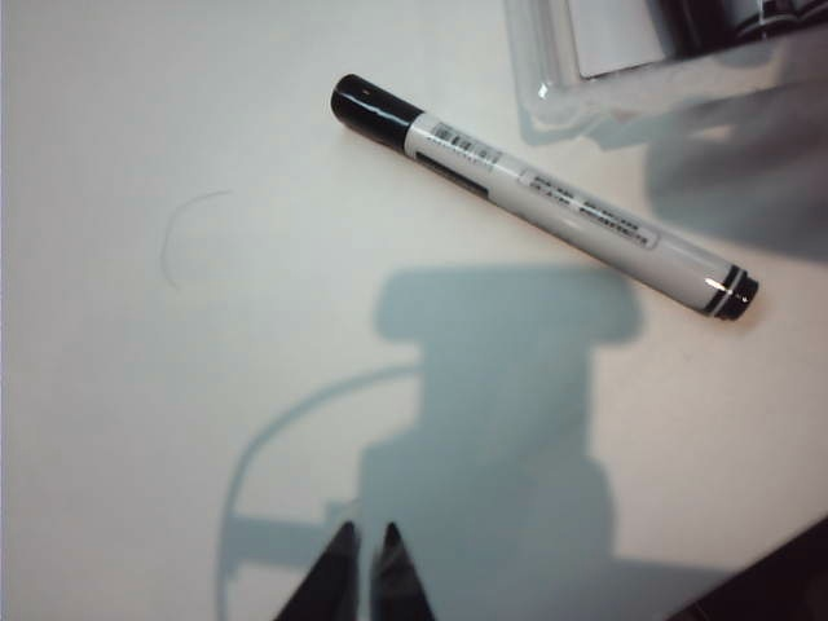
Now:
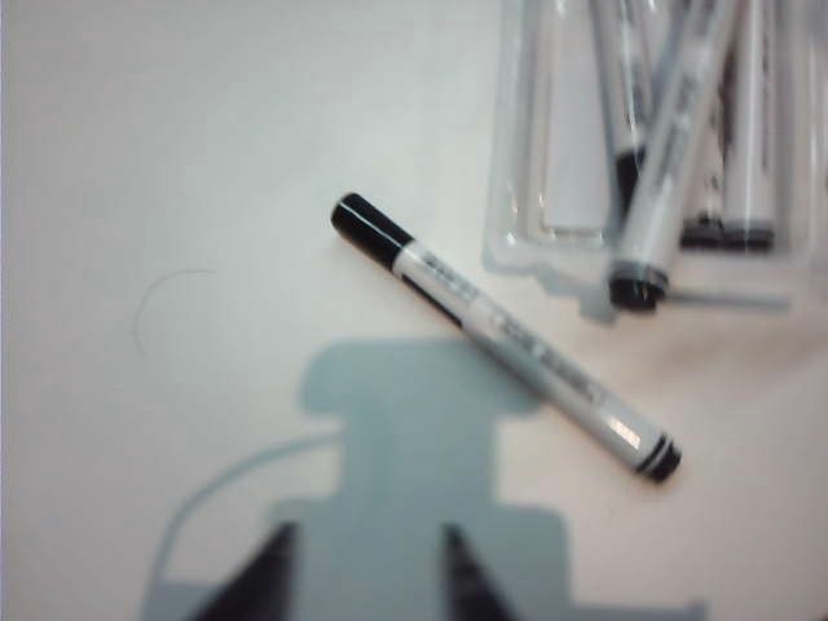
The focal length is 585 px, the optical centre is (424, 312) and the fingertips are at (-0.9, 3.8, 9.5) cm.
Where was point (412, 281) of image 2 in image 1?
[427, 157]
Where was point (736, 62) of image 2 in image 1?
out of view
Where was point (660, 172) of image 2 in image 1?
out of view
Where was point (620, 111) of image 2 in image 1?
out of view
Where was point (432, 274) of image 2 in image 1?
[449, 147]
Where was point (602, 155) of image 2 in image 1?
out of view
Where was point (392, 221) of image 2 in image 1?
[397, 97]
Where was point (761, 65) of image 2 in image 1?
out of view
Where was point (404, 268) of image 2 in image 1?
[416, 146]
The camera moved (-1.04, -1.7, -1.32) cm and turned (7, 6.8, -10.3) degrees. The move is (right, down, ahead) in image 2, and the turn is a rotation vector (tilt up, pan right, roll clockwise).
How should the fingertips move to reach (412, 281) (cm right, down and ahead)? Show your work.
Same point in image 1: (427, 157)
Lens distortion: small
Corrected for the turn = (427, 157) rotated by (-7, -6.8, 10.3) degrees = (379, 228)
Parallax in y = 228 - 281 = -53 px
Pixels from centre = 228 - 312 = -84 px
Depth = (focal length × move down - pixels from centre × move ahead) / parallax = (585 × (-1.7) - (-84) × (-1.32)) / (-53) = (-994.5 - 110.88) / (-53) = -1105.38 / (-53) = 20.9 cm
Right of the camera = (x - centre x) × depth / focal length = (412 - 424) × 20.9 / 585 = -0.4 cm
Down from the camera = (y - centre y) × depth / focal length = (281 - 312) × 20.9 / 585 = -1.1 cm
Offset = (right, down, depth) - fingertips = (-0.4, -1.1, 20.9) - (-0.9, 3.8, 9.5) = (0.5, -4.9, 11.4) cm
Between the fingers? no
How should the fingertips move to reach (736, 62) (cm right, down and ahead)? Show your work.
Same point in image 1: out of view, so can't triangulate
Depth ≈ 19.7 cm
Right of the camera ≈ 10.4 cm
Down from the camera ≈ -8.3 cm
Offset = (right, down, depth) - fingertips = (10.4, -8.3, 19.7) - (-0.9, 3.8, 9.5) = (11.3, -12.1, 10.2) cm
Between the fingers? no
